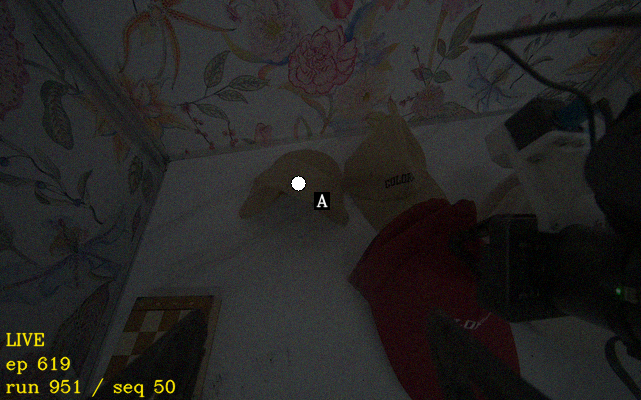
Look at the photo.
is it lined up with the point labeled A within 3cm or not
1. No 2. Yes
1

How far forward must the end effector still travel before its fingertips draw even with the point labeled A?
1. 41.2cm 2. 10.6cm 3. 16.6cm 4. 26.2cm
4

